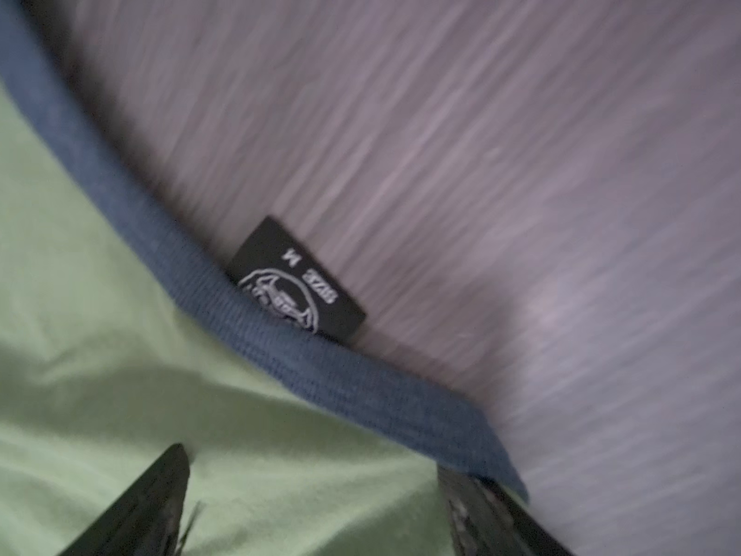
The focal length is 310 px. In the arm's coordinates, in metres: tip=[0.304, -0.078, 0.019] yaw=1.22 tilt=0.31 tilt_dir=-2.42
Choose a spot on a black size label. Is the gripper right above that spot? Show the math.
Black size label: pixel (299, 284)
Spot straight below the gripper: (326, 456)
Offset right in the picture ~ -0.011 m
Offset up in the picture ~ 0.049 m
Picture right, in the arm's axes = (cos(yaw), sin(yaw)) = (cos(1.22), sin(1.22)) = (0.344, 0.939)
Picture up, in the arm's axes = (-sin(yaw), cos(yaw)) = (-0.939, 0.344)
Move = offset right * picture right + offset up * picture up = -0.011 * (0.344, 0.939) + 0.049 * (-0.939, 0.344) = (-0.050, 0.007) m
Goal = tip + move = (0.304, -0.078) + (-0.050, 0.007) = (0.254, -0.071) m
Distance to move = sqrt((-0.050)**2 + 0.007**2) = 0.050 m
Lined up (within 0.02 m)? 0.050 >= 0.02, so no
